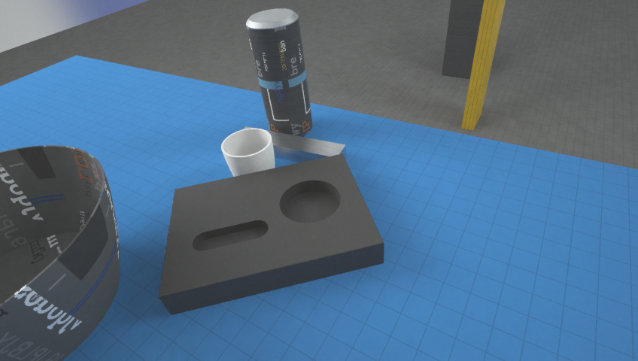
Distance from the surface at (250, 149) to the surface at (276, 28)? 4.9 inches.
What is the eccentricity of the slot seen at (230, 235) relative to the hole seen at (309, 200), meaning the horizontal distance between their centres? 2.8 inches.
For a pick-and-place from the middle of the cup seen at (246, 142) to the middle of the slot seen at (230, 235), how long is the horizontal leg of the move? 4.1 inches.
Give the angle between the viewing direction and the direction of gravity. 50 deg.
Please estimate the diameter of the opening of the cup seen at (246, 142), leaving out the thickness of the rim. 1.8 inches.
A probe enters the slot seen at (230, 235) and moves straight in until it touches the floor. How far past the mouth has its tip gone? 0.3 inches.
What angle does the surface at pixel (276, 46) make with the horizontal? 90 deg.
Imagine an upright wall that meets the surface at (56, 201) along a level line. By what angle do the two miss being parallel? 20 deg.
